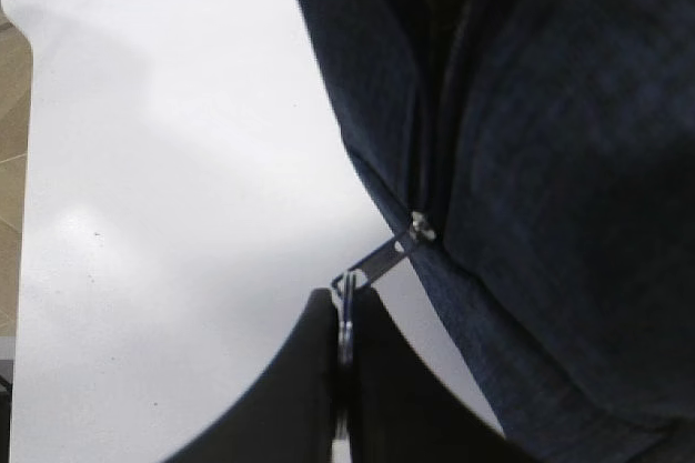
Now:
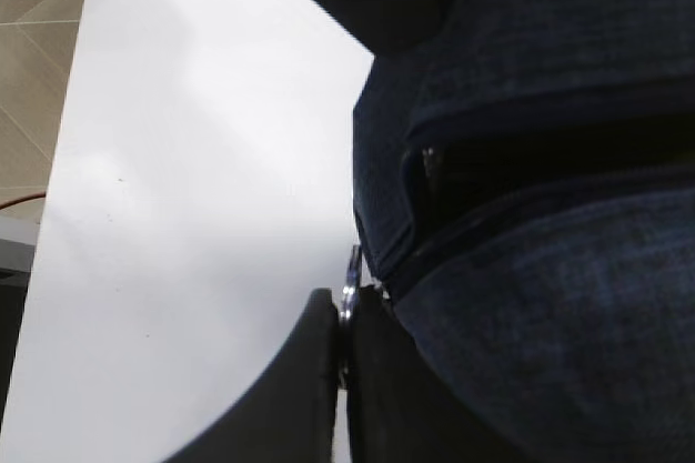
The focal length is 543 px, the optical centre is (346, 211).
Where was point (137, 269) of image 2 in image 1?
[130, 329]
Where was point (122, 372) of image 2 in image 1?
[132, 457]
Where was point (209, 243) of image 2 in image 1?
[207, 279]
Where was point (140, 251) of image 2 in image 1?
[130, 308]
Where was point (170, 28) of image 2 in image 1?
[125, 64]
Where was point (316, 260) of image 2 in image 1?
[335, 265]
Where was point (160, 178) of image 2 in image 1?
[140, 220]
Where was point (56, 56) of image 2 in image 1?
hidden
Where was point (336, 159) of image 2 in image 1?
[333, 147]
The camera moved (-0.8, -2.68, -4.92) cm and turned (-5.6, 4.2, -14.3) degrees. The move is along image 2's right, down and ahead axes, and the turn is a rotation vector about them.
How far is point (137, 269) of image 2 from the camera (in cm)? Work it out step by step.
Same point in image 1: (130, 329)
Lens distortion: small
Corrected for the turn = (130, 329) rotated by (5.6, -4.2, 14.3) degrees = (69, 215)
Parallax in x = 69 - 137 = -68 px
Pixels from centre = 69 - 346 = -277 px
Depth = (focal length * move right - pixels from centre * move ahead) / parallax = (543 * (-0.8) - (-277) * (-4.92)) / (-68) = (-434.4 - 1362.84) / (-68) = -1797.24 / (-68) = 26.4 cm
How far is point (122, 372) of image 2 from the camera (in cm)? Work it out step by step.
Same point in image 1: (132, 457)
Lens distortion: small
Corrected for the turn = (132, 457) rotated by (5.6, -4.2, 14.3) degrees = (45, 339)
Parallax in x = 45 - 122 = -77 px
Pixels from centre = 45 - 346 = -301 px
Depth = (focal length * move right - pixels from centre * move ahead) / parallax = (543 * (-0.8) - (-301) * (-4.92)) / (-77) = (-434.4 - 1480.92) / (-77) = -1915.32 / (-77) = 24.9 cm
